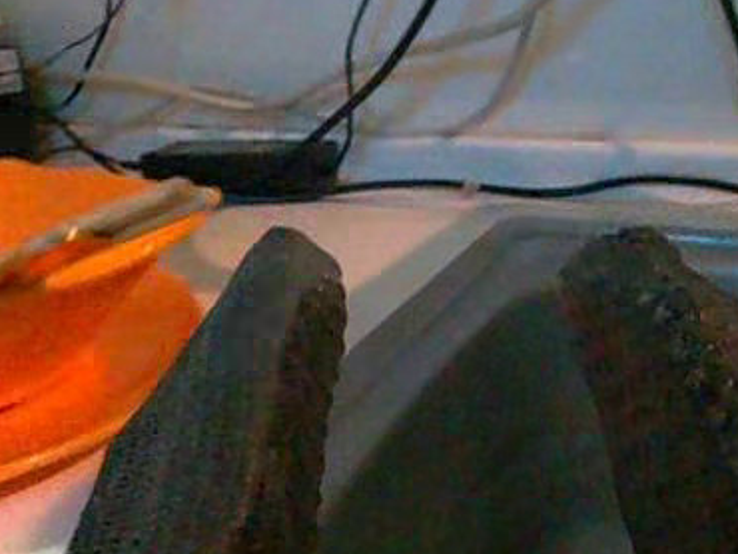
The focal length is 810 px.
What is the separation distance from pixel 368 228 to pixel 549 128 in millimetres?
136

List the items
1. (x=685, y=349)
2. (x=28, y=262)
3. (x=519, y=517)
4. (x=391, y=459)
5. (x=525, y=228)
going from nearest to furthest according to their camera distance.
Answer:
(x=685, y=349) → (x=28, y=262) → (x=391, y=459) → (x=519, y=517) → (x=525, y=228)

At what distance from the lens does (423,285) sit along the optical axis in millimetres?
389

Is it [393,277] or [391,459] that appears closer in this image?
[391,459]

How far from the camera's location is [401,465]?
0.28 meters

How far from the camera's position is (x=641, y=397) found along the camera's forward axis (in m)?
0.08

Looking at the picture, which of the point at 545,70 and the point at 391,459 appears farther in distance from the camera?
the point at 545,70

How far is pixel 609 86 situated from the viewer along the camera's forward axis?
478mm

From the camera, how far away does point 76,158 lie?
0.66m

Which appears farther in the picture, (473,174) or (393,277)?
(473,174)

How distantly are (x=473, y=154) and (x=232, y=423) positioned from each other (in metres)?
0.48

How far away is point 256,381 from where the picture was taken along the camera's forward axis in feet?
0.23

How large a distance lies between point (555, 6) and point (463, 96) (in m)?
0.09

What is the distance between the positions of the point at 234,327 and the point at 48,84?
66.2cm

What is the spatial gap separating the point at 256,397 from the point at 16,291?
181 millimetres

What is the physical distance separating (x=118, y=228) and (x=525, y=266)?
23.7 cm

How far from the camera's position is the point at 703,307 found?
0.254 feet

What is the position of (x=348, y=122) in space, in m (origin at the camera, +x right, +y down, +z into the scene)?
(-0.014, -0.105, 0.540)

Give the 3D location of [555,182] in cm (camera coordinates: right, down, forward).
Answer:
(12.0, -6.1, 50.8)

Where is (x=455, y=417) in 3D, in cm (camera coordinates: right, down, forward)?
(3.5, 5.5, 32.4)

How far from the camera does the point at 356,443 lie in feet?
0.86

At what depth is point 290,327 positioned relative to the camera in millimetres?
78

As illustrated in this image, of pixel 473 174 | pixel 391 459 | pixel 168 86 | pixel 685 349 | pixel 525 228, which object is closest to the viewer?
pixel 685 349
